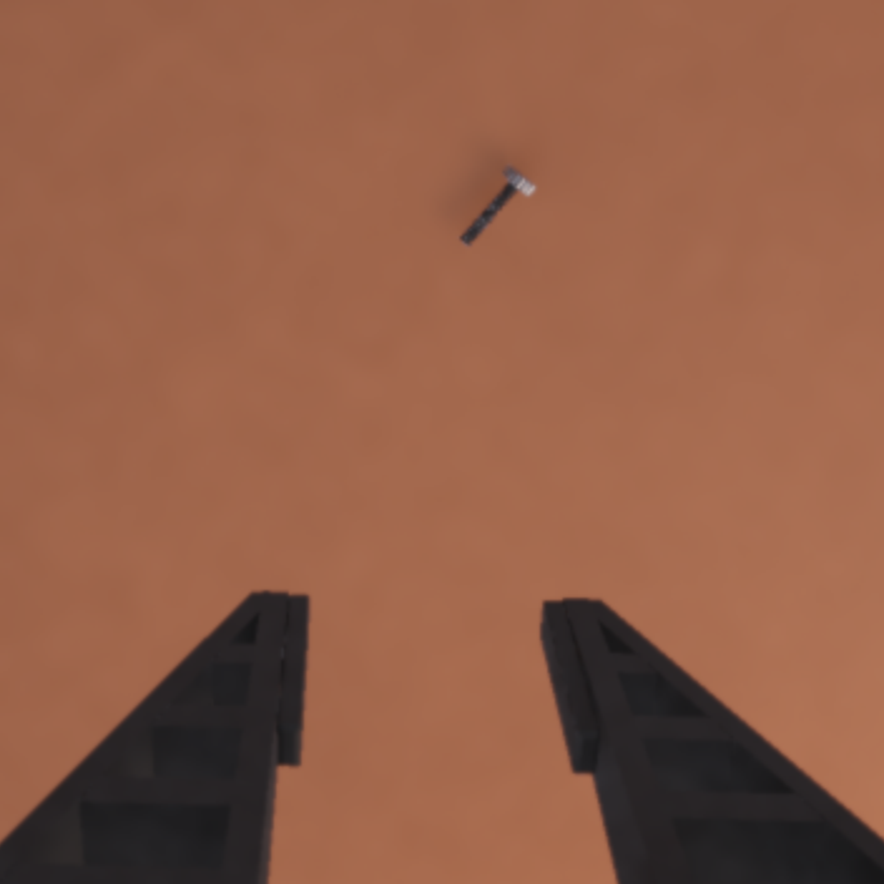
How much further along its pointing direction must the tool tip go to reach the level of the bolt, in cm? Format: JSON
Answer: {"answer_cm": 18.9}
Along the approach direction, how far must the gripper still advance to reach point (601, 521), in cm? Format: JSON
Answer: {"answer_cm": 19.5}
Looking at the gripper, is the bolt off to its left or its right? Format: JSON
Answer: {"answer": "right"}
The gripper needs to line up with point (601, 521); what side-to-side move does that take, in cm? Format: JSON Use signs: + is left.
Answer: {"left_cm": -6.7}
